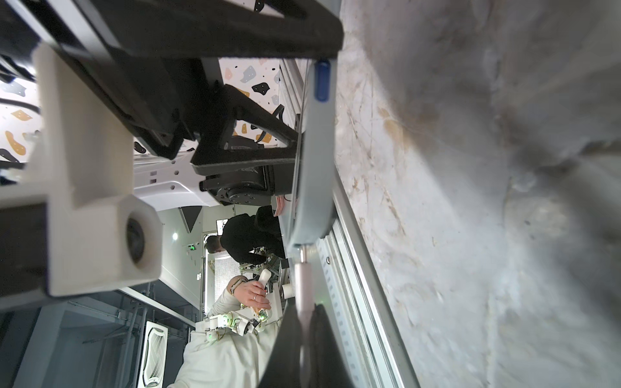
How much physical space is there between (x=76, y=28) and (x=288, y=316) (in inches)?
4.51

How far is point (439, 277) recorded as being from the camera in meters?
0.13

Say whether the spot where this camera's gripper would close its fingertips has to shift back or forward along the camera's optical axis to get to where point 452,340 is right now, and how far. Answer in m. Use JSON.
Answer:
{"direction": "forward", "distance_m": 0.029}

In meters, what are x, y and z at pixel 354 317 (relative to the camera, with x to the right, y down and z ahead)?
(0.056, 0.137, 0.257)

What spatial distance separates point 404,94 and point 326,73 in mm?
82

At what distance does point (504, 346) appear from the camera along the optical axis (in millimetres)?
97

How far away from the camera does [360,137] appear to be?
0.20 m

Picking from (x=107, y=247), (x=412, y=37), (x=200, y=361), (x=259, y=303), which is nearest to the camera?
(x=107, y=247)

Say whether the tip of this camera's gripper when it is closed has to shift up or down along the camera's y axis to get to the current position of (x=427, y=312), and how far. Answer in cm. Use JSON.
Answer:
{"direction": "down", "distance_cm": 2.2}

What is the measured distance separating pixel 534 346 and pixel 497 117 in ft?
0.29

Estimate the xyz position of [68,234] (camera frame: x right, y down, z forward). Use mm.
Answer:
(-73, 12, 67)

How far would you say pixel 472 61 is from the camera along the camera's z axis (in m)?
0.10

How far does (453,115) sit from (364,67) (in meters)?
0.10

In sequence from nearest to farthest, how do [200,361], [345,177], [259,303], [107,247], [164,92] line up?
[107,247]
[164,92]
[345,177]
[259,303]
[200,361]

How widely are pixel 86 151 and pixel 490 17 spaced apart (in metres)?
0.17

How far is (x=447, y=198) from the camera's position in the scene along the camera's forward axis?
11.7 centimetres

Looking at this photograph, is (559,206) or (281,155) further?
(281,155)

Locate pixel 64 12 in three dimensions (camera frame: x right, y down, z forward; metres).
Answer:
(-0.071, -0.049, 0.064)

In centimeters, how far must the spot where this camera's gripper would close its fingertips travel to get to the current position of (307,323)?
1.9

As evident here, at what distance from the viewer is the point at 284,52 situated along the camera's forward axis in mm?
80

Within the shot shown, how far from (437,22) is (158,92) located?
14.3 cm

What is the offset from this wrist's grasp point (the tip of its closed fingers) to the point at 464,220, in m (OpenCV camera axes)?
(0.079, -0.037, 0.014)

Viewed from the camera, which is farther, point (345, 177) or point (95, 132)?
point (345, 177)

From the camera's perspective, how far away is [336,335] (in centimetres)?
31.8

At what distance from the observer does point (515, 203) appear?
0.09 metres

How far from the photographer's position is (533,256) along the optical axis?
83mm
